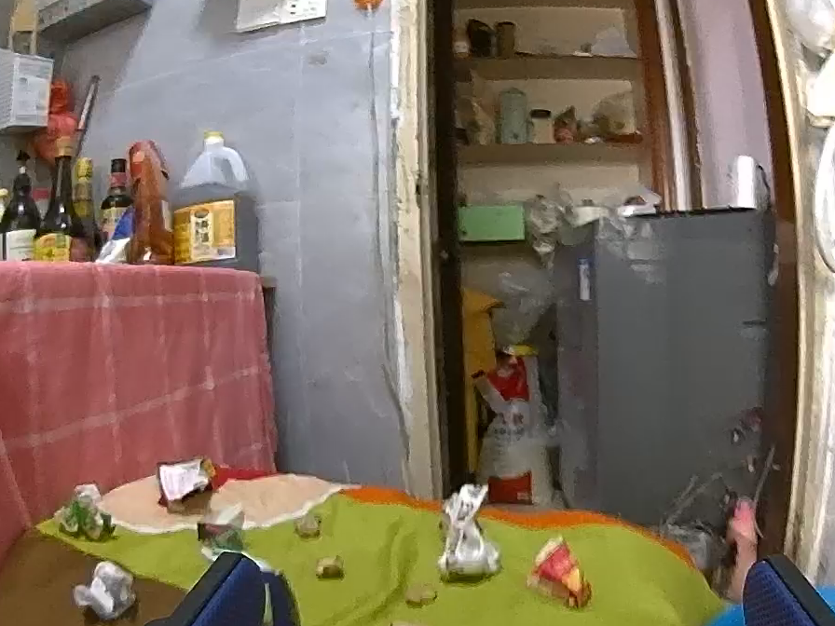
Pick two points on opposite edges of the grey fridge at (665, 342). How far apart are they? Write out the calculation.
Physical span ≈ 68.4 cm
Endpoints: (662, 213), (671, 508)
Span in pixels = sqrt((671 - 662)^2 + (508 - 213)^2) = 295 px
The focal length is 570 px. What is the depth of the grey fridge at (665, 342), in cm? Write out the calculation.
Depth = focal length * physical span / span in pixels = 570 * 68.4 / 295 = 132.2 cm
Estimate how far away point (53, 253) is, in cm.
66.0
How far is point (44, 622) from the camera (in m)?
0.246
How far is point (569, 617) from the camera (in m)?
0.343
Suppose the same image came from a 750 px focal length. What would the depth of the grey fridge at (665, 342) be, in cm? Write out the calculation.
Depth = focal length * physical span / span in pixels = 750 * 68.4 / 295 = 173.9 cm
